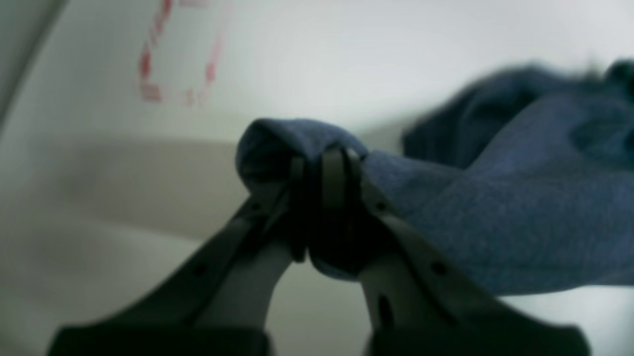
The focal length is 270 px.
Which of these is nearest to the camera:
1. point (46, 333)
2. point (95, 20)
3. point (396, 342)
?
point (396, 342)

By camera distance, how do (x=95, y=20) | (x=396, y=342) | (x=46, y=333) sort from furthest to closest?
1. (x=95, y=20)
2. (x=46, y=333)
3. (x=396, y=342)

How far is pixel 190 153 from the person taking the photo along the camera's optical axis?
27.0cm

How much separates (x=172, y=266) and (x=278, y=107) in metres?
0.181

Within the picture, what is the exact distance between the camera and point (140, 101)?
0.287 metres

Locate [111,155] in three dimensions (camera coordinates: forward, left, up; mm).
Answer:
(273, 215, 26)

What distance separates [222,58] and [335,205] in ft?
0.902

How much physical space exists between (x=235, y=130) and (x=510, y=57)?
0.296m

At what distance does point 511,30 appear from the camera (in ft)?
0.942

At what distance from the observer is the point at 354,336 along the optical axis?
0.716ft

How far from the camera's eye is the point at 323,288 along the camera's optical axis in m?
0.229

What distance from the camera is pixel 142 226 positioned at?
25.2 centimetres

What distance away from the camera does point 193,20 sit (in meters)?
0.313

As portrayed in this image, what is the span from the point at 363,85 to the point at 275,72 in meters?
0.096

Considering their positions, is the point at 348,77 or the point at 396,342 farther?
the point at 348,77

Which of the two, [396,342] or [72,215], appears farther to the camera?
[72,215]

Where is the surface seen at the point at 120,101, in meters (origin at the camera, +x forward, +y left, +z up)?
(0.288, 0.218, 0.086)

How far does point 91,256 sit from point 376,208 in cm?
28.7

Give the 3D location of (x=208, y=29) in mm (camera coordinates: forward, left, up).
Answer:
(309, 132, 176)

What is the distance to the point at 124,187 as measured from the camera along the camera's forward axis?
26.4 cm

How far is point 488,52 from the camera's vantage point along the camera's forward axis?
0.927ft

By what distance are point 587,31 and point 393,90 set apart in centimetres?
21.9
